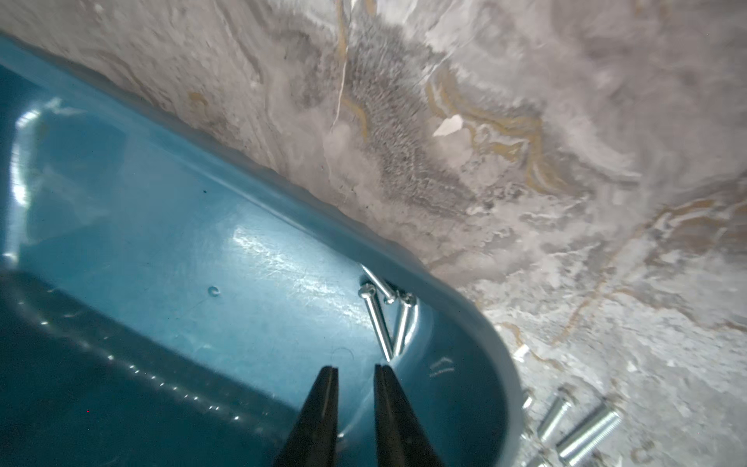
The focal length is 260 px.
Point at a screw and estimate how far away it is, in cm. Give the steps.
Pixel: (367, 292)
Endpoints: (364, 283), (392, 351)
Size in the image = sqrt((392 - 364)^2 + (351 - 283)^2) = 74 px
Actual size: about 4.0 cm
Distance from the camera = focal length * actual size / size in the image = 260 * 4.0 / 74 = 14.1 cm
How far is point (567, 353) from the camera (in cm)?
14.2
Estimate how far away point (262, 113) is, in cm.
12.0
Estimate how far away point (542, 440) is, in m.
0.15
